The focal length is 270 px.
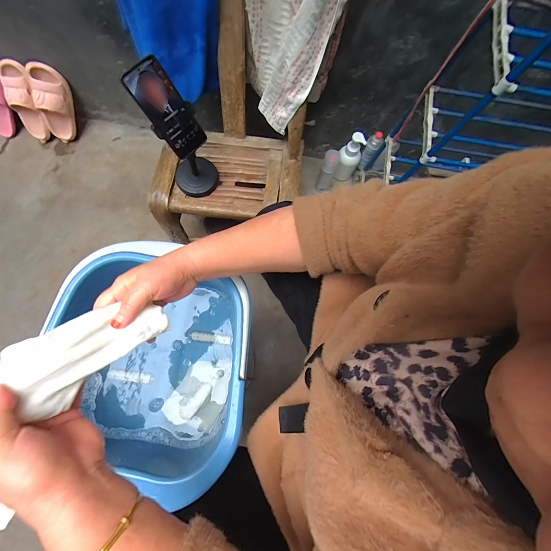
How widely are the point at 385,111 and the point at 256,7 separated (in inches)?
20.71

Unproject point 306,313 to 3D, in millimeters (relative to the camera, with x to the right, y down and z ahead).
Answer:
(54, 64, 468)

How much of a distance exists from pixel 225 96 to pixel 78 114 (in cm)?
72.7

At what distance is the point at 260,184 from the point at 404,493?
730mm

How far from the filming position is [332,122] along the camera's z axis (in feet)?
3.038

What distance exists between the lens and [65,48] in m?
0.807

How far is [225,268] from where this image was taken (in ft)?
1.172

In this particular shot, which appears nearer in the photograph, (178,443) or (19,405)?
(19,405)

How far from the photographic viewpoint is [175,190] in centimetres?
73.1

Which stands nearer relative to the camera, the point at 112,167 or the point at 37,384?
the point at 37,384

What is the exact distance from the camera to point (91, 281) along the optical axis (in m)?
0.431

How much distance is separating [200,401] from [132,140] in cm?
110.7

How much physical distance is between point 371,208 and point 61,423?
1.220ft

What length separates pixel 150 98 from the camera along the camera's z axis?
500mm

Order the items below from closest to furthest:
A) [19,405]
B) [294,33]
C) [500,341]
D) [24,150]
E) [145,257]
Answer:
[500,341]
[19,405]
[145,257]
[294,33]
[24,150]

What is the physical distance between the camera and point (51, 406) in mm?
246

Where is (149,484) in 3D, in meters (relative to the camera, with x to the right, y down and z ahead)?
(-0.168, 0.277, 0.363)

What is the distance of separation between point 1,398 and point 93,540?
132 mm

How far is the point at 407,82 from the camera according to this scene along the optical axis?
797mm

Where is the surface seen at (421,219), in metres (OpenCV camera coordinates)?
(0.134, -0.052, 0.250)

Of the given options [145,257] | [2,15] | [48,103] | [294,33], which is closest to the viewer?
[145,257]

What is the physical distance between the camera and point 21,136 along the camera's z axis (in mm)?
1085
